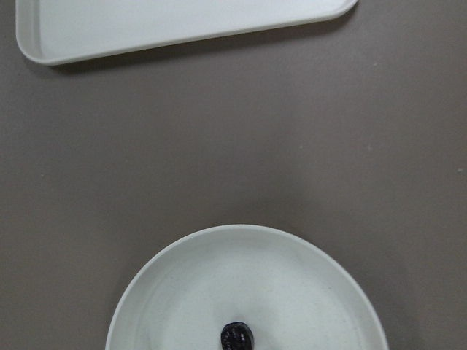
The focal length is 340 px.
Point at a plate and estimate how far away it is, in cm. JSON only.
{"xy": [258, 276], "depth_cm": 25.5}
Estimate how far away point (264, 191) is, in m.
0.27
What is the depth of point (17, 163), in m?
0.30
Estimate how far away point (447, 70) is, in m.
0.26
